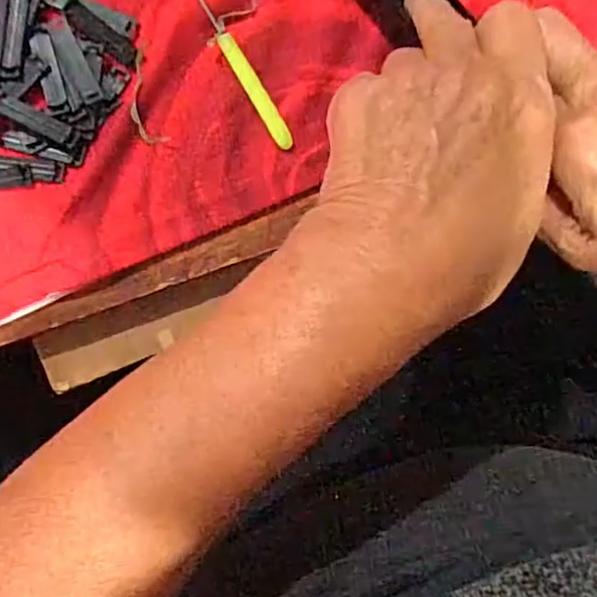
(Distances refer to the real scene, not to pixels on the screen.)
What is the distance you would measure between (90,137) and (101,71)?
0.033 m

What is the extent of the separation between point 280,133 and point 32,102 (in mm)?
123

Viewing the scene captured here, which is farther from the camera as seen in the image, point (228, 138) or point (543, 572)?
point (228, 138)

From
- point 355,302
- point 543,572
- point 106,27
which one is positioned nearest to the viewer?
point 355,302

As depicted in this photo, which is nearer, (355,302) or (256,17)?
(355,302)

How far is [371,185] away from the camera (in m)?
0.216

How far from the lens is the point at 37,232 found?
306 millimetres

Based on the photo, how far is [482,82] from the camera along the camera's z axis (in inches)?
8.96

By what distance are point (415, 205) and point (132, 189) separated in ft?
0.517

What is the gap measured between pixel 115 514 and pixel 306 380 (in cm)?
6.8

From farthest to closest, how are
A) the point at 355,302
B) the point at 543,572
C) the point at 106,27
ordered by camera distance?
1. the point at 106,27
2. the point at 543,572
3. the point at 355,302

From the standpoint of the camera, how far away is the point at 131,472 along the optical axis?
0.191m

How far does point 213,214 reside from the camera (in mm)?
314

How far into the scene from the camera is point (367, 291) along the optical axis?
200mm

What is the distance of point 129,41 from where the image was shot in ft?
1.011

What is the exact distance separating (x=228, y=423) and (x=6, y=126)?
0.205 m

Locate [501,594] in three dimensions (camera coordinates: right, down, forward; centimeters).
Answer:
(6.5, 9.5, 22.1)

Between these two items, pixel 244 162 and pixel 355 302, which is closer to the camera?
pixel 355 302

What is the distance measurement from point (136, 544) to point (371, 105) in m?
0.165

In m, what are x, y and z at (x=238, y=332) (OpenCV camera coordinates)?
(-0.019, 0.011, 0.201)

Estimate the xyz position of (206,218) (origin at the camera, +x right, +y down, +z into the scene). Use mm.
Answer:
(-46, -39, 314)

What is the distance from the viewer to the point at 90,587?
7.34 inches

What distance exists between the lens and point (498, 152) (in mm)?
224
